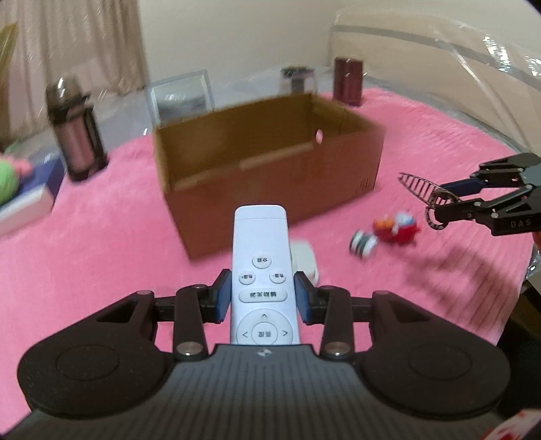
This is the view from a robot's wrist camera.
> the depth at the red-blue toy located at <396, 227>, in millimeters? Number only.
319
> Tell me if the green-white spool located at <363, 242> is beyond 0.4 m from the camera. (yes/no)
no
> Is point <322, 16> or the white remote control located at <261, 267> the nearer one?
white remote control located at <261, 267>
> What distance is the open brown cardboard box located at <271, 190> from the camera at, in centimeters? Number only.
31.3
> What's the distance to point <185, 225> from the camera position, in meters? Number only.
0.290
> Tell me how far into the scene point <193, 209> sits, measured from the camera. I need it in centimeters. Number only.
28.2
